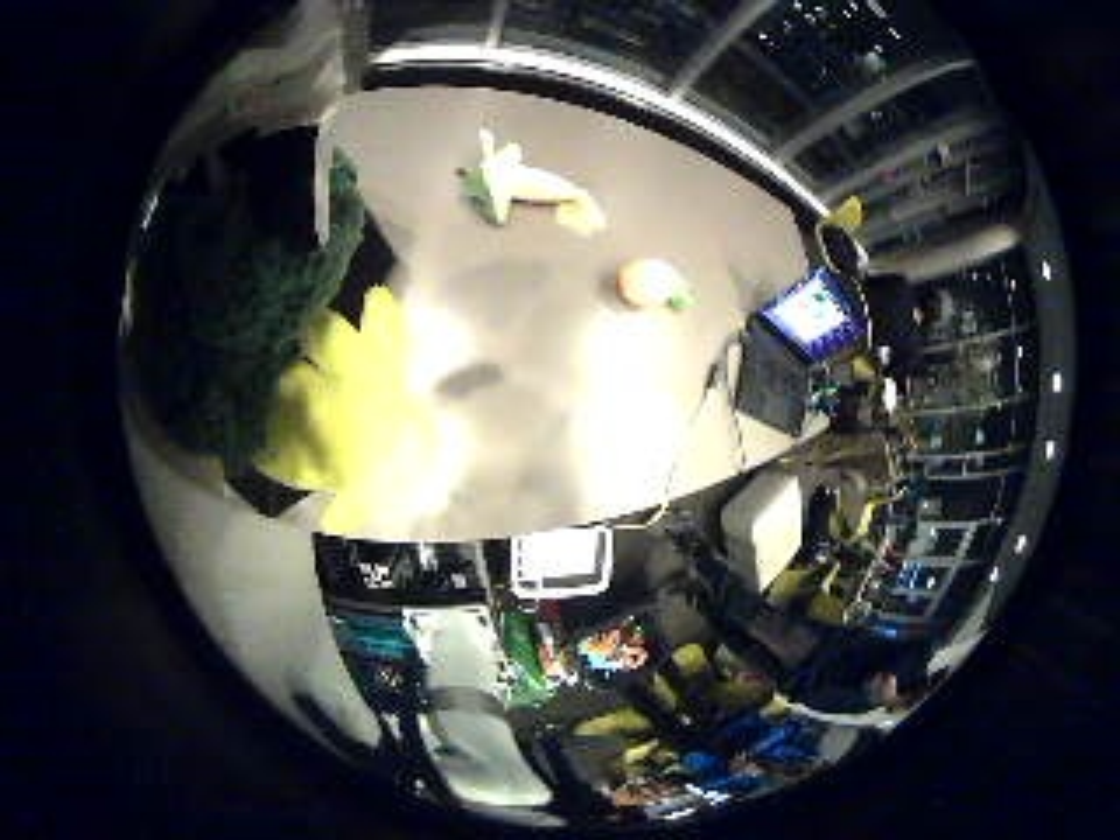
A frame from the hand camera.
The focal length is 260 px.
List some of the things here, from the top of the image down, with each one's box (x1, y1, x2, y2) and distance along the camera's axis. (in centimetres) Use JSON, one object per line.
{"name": "banana plush toy", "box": [466, 130, 606, 234], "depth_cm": 37.2}
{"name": "orange peach toy", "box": [616, 259, 693, 312], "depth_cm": 42.1}
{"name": "laptop", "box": [735, 270, 868, 438], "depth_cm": 55.7}

